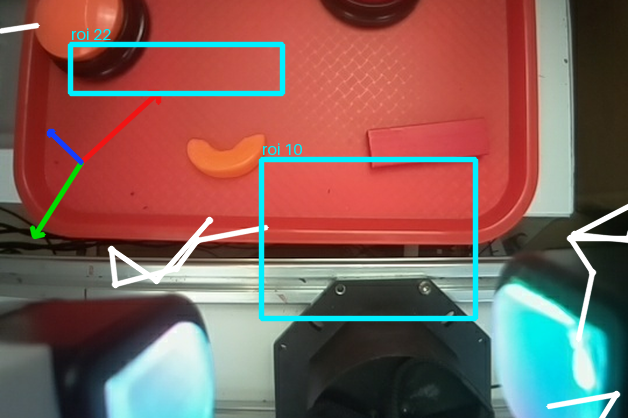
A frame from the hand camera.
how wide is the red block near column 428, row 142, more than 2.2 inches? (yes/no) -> No.
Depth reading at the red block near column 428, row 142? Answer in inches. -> 11.3 inches.
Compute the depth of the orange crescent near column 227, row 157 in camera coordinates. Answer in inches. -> 11.2 inches.
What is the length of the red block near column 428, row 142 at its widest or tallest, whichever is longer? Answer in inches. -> 3.5 inches.
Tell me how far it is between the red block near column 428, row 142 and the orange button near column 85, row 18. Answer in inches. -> 10.4 inches.
